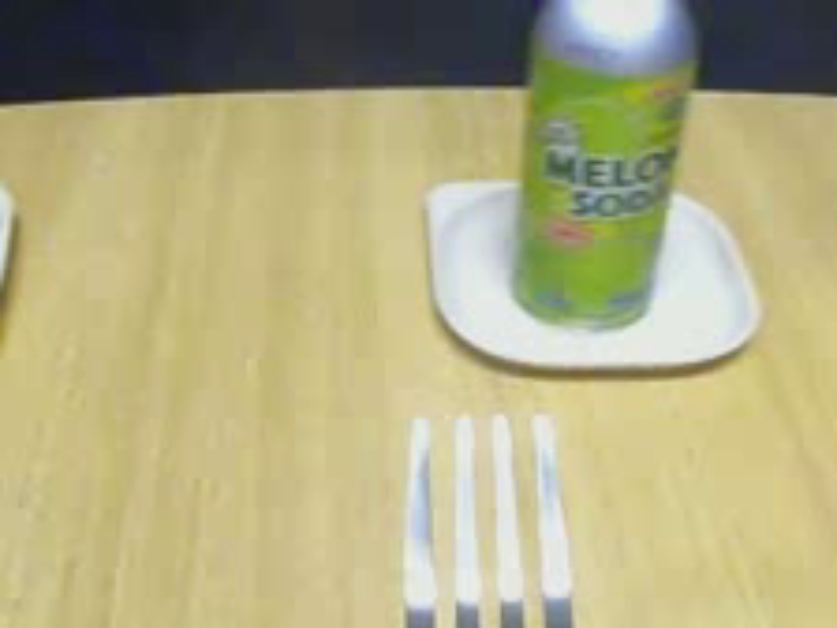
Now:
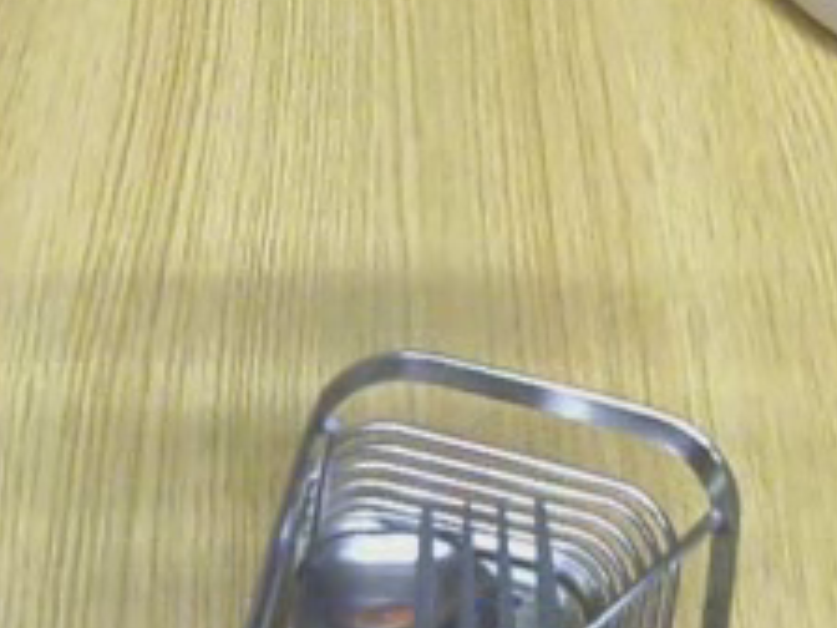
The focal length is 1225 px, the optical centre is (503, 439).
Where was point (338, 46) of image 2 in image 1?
[651, 466]
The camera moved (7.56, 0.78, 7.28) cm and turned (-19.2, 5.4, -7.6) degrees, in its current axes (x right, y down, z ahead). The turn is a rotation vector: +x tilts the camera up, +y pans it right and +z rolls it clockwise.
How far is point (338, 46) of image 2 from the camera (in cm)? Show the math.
Match in image 1: (651, 466)
Lens distortion: too large to triangulate
Estimated depth ≈ 37.8 cm
